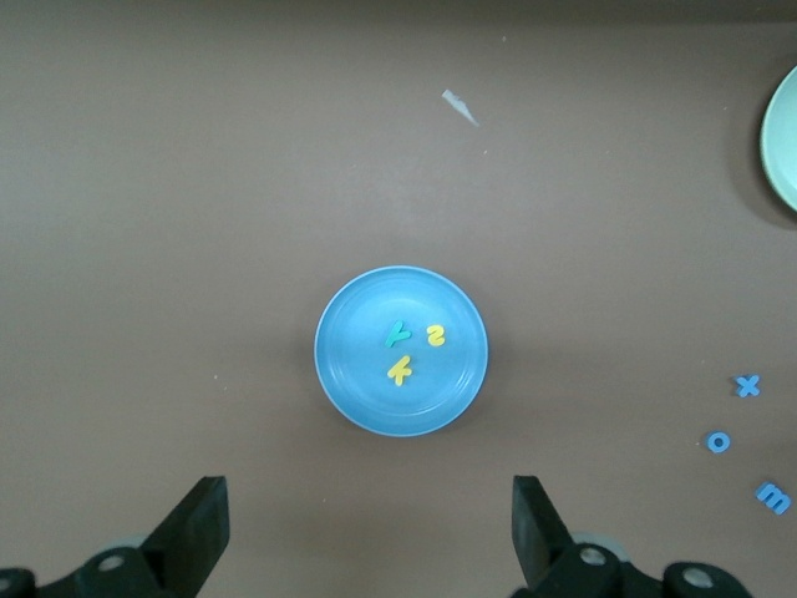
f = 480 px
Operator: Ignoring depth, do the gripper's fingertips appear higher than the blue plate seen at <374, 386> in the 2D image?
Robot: no
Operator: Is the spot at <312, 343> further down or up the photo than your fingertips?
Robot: up
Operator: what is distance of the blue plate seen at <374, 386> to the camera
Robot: 22.4 inches
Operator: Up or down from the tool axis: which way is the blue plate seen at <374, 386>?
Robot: down
